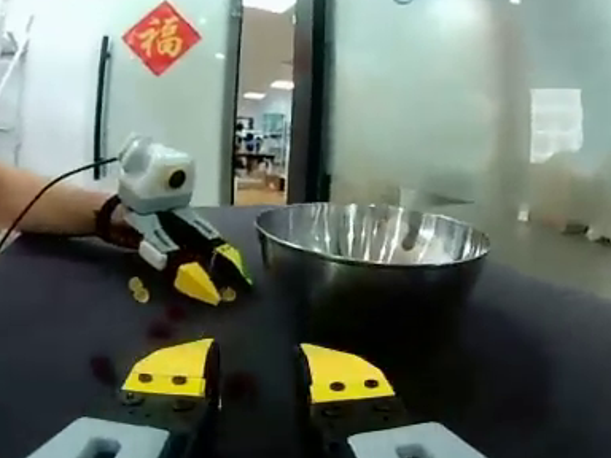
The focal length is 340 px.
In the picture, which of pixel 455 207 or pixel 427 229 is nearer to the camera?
pixel 427 229

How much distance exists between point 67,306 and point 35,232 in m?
0.273

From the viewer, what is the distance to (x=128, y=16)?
1.424 meters

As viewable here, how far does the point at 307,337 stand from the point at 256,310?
0.062 meters

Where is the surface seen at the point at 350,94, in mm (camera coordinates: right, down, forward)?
(126, -346, 825)

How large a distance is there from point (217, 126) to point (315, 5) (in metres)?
1.062

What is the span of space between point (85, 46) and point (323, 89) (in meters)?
1.501

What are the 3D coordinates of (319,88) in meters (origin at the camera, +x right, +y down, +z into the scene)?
(0.047, -0.402, 0.911)

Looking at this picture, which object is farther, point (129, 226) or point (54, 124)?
point (54, 124)

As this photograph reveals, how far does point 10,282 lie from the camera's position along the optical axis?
0.815 feet

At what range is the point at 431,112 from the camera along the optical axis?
1.986 feet

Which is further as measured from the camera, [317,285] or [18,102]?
[18,102]

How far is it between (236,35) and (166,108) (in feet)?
1.939

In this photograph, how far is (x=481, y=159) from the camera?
525 mm

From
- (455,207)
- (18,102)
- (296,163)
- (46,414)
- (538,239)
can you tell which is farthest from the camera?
(18,102)

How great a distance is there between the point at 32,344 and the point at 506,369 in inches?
14.04

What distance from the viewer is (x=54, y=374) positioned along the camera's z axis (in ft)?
0.517

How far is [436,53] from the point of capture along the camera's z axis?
22.16 inches

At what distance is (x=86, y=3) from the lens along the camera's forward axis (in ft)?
4.302

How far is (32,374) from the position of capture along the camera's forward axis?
0.149 metres

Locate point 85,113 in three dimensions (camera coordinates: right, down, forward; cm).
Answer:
(-120.9, -61.7, 148.7)

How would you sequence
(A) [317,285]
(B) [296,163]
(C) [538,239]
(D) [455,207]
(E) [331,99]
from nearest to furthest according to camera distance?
(A) [317,285] < (C) [538,239] < (D) [455,207] < (E) [331,99] < (B) [296,163]

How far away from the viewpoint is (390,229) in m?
0.335
